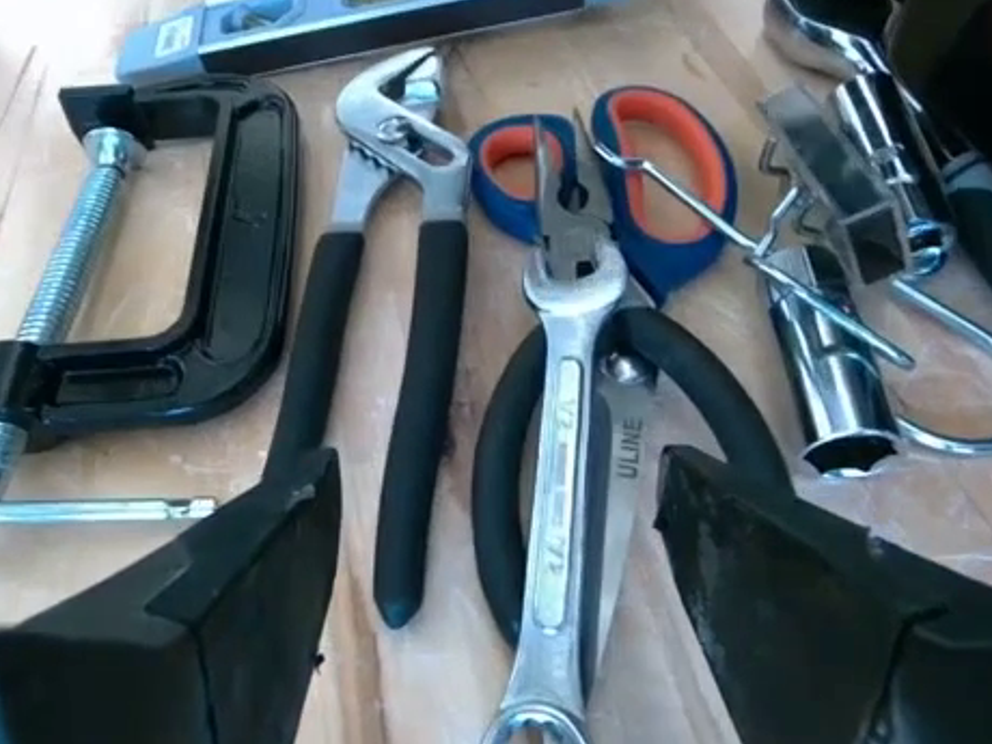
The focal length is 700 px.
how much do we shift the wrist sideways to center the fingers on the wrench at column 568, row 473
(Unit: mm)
About 17 mm to the right, I think.
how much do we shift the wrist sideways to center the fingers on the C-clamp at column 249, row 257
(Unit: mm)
About 68 mm to the left, I think.
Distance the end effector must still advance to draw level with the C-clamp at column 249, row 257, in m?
Roughly 0.112 m ahead of the tips.
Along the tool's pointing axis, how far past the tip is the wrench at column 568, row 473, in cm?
3.7 cm in the pointing direction.
